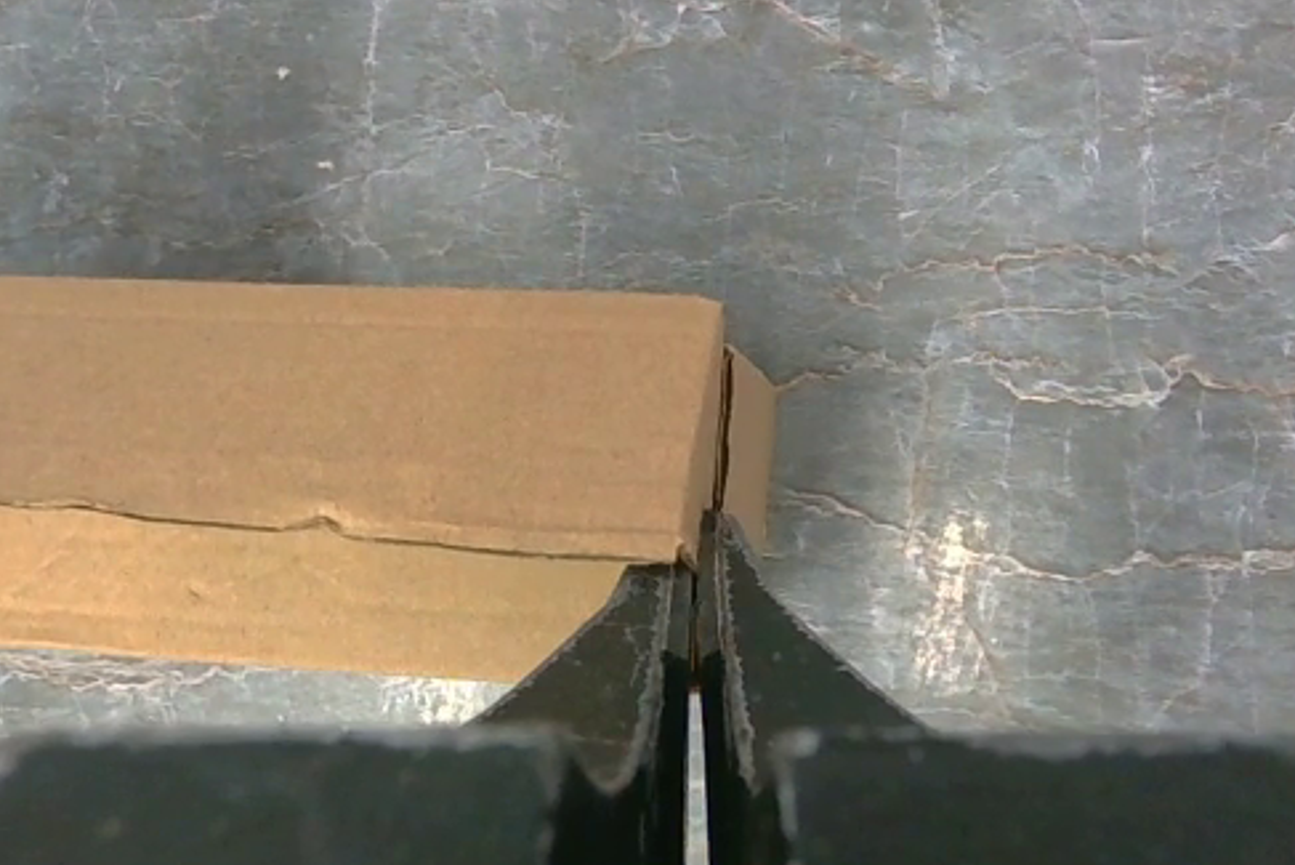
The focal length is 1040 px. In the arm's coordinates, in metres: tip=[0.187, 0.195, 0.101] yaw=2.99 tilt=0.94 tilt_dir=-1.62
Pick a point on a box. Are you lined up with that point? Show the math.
Box: at (373, 480)
Spot straight below the gripper: (752, 516)
Gap right in the image ≈ -0.041 m
Gap up in the image ≈ 0.010 m
Image right, in the arm's axes = (cos(yaw), sin(yaw)) = (cos(2.99), sin(2.99)) = (-0.989, 0.151)
Image up, in the arm's axes = (-sin(yaw), cos(yaw)) = (-0.151, -0.989)
Move = gap right * image right + gap up * image up = -0.041 * (-0.989, 0.151) + 0.010 * (-0.151, -0.989) = (0.039, -0.016) m
Goal = tip + move = (0.187, 0.195) + (0.039, -0.016) = (0.226, 0.179) m
Length of the move = sqrt(0.039^2 + (-0.016)^2) = 0.042 m
Lined up (within 0.02 m)? 0.042 >= 0.02, so no
